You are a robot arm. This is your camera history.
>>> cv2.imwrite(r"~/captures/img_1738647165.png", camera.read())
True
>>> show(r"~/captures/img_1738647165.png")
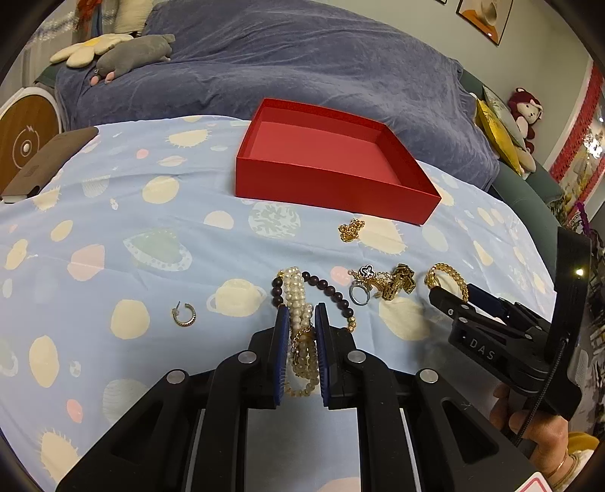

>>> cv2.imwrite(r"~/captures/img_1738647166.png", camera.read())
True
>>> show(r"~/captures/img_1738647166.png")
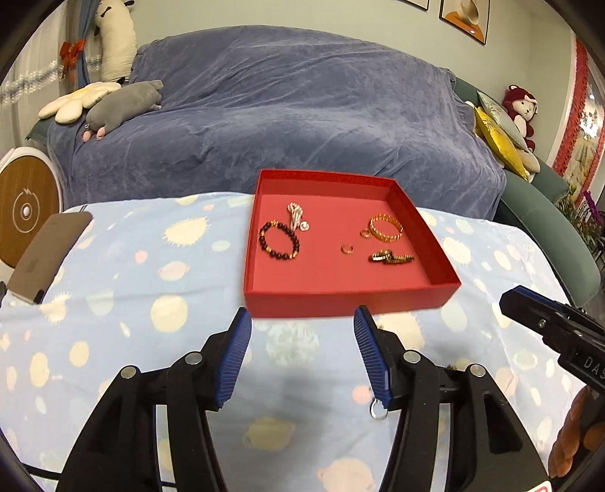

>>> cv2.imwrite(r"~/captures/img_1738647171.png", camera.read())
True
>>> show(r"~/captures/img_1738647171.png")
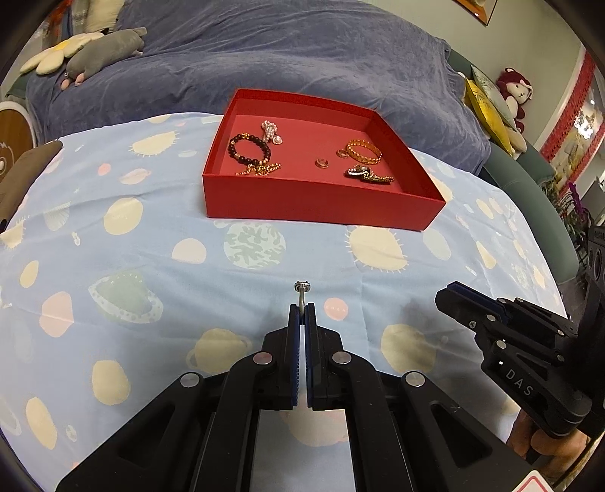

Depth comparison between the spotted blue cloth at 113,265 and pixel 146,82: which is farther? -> Pixel 146,82 sits farther back.
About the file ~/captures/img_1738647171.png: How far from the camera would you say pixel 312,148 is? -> Estimated at 11.9 inches.
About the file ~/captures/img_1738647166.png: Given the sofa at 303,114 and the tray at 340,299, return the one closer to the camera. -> That would be the tray.
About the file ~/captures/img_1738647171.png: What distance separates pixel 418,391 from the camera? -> I'd say 2.3 inches.
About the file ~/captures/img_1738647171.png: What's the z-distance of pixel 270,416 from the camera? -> Around 4.8 inches.
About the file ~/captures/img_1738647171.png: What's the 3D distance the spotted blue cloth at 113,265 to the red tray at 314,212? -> Roughly 7.2 inches in a straight line.
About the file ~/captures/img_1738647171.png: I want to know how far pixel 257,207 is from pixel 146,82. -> Straight line: 30.2 inches.
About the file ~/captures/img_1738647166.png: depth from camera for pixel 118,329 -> Estimated at 7.4 inches.
